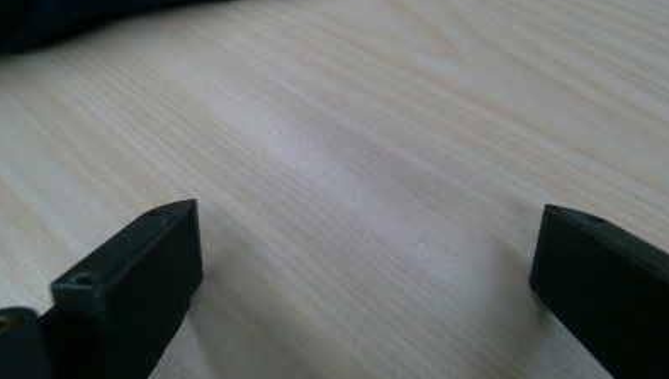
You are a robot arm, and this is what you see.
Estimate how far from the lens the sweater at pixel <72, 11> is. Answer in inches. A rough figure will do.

5

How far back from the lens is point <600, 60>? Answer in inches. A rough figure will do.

5

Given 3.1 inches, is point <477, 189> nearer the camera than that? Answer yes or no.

No

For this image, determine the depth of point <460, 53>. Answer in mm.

138

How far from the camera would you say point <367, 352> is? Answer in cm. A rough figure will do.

10

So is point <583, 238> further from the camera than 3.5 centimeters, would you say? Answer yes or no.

Yes

